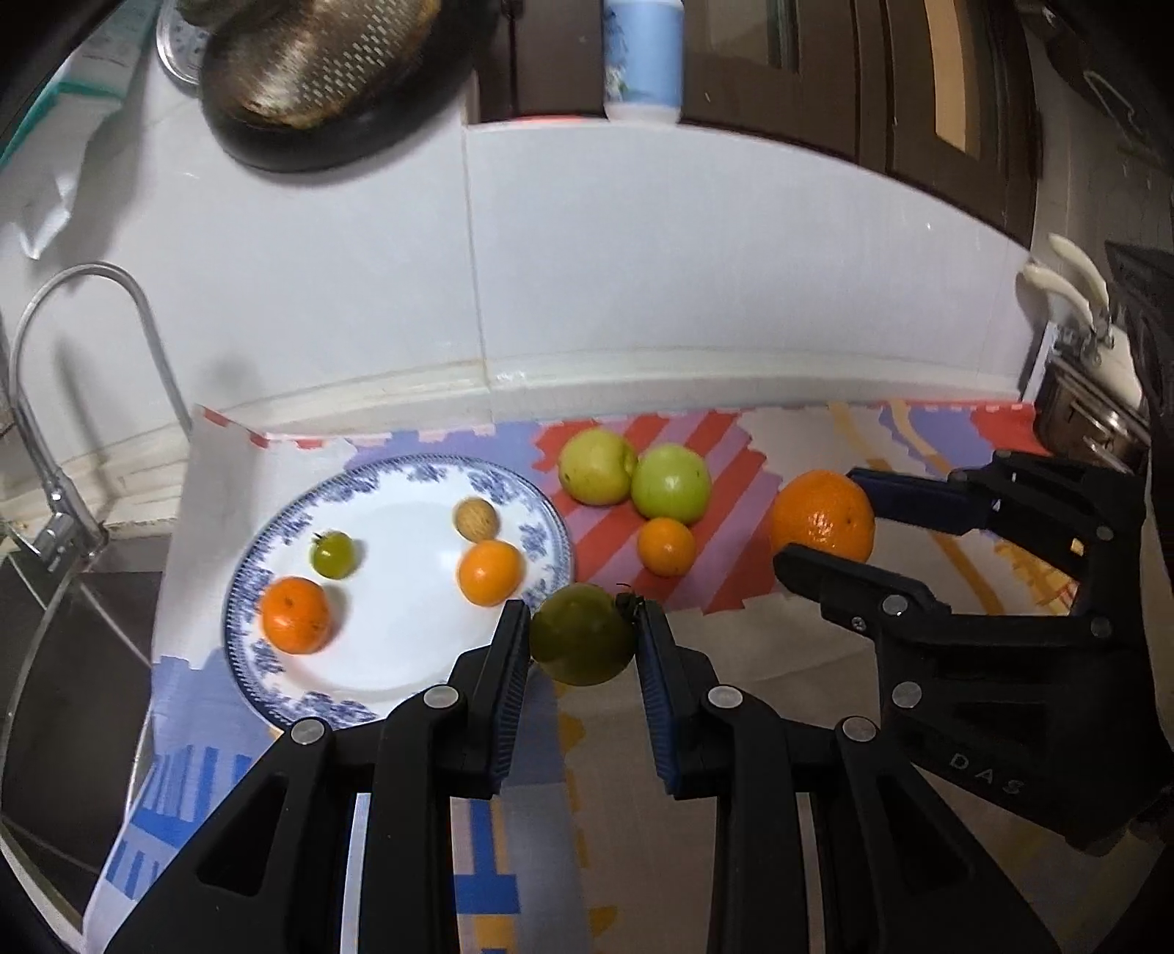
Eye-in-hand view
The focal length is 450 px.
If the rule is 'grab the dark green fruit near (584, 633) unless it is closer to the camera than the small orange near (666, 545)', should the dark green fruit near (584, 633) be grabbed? no
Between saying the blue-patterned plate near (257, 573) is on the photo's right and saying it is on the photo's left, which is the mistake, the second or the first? the first
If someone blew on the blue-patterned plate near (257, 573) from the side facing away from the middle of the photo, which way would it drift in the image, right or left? right
